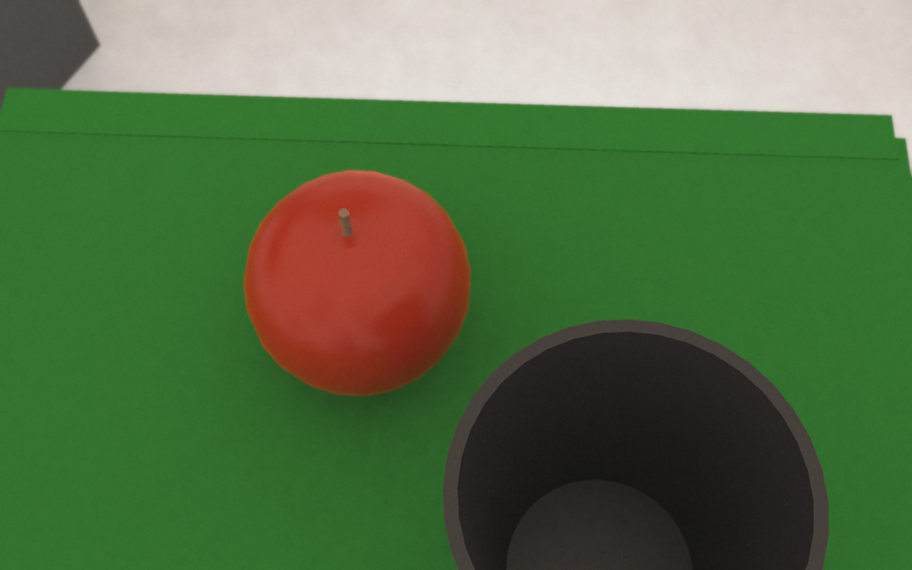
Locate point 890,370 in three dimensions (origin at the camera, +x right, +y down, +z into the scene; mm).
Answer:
(126, 25, 324)

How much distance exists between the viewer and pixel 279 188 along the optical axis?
35.5cm

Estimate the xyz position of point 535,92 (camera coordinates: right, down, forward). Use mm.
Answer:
(129, -311, 1818)

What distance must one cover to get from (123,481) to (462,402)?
97 mm

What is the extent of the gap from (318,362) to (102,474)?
0.255 feet

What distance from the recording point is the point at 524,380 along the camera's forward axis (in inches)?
9.82

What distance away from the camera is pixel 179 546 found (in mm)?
305

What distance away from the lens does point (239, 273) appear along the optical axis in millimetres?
342

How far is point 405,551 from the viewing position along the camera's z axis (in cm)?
30.3

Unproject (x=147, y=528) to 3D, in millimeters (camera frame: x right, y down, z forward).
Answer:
(-85, 67, 307)

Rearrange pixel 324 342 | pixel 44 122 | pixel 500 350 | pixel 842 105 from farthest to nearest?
pixel 842 105
pixel 44 122
pixel 500 350
pixel 324 342

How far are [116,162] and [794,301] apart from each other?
21.6 cm

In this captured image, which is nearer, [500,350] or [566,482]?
[566,482]

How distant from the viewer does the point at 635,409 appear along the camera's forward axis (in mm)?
274

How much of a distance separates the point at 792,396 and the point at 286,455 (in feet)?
0.477

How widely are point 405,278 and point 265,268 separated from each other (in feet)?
0.120

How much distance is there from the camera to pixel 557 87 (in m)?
1.823

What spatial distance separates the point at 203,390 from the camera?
1.067 ft

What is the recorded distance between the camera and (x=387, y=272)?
0.280 metres

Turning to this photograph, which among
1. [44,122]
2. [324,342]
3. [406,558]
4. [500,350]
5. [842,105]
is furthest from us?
[842,105]

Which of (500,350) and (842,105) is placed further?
(842,105)

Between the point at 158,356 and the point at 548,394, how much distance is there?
129 mm
